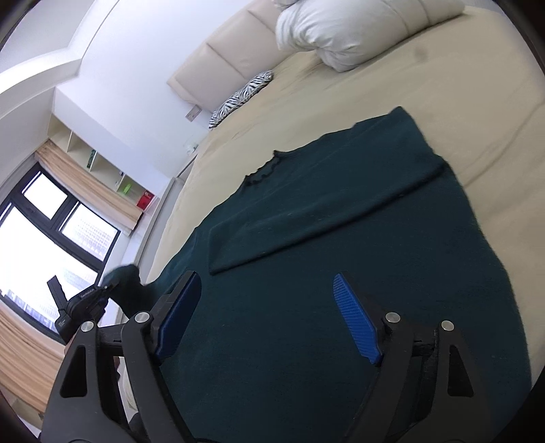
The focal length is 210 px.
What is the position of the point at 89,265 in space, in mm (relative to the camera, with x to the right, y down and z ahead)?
(-2350, 497, 2046)

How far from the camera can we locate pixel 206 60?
1487 mm

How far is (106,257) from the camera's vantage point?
2.272 m

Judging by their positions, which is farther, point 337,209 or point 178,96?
point 178,96

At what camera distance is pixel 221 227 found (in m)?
0.399

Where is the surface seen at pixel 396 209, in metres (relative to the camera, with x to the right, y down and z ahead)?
(0.129, -0.018, 0.191)

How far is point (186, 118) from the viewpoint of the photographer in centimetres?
211.1

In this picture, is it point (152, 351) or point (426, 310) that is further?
point (426, 310)

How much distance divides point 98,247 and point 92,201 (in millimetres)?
637

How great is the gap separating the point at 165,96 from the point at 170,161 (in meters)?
0.823

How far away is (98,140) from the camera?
5.950ft

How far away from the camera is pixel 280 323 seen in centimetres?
21.2

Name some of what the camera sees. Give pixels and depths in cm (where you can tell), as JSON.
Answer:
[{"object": "beige bed", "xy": [460, 95]}, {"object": "window", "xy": [51, 239]}, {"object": "dark green sweater", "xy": [341, 239], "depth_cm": 22.2}]

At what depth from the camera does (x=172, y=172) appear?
235.4 cm

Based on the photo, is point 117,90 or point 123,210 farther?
point 123,210

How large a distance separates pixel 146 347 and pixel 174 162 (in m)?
2.729

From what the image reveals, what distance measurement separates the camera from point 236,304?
0.887ft

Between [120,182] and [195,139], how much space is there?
4.147 ft
